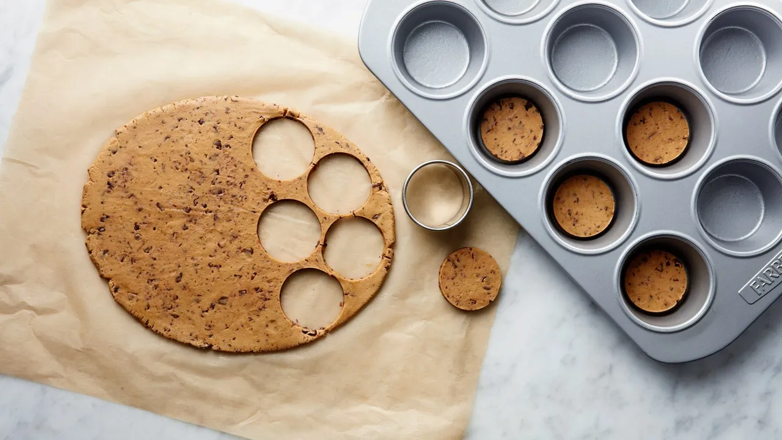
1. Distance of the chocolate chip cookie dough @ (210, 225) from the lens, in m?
0.508
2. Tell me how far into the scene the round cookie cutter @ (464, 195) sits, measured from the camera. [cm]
50.5
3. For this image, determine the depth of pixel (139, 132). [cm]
51.0
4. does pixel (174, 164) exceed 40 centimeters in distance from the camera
yep
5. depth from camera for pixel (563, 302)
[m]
0.521
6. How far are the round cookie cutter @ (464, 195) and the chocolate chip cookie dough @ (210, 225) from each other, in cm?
20.0
